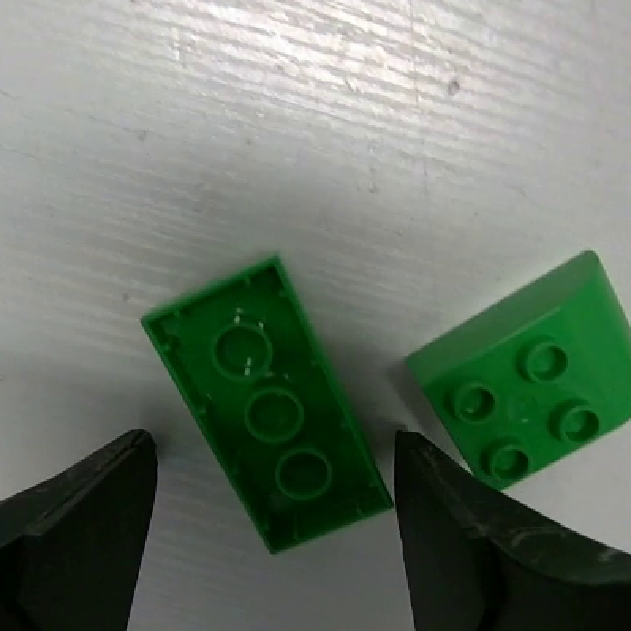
After mirroring the image horizontally, which of the two has the larger x coordinate, the rounded green lego at pixel [528, 392] or the flat green lego at pixel [268, 407]?
the flat green lego
A sideways reach starts at the flat green lego at pixel [268, 407] and ends at the rounded green lego at pixel [528, 392]. Which image direction is that, right or left?
right
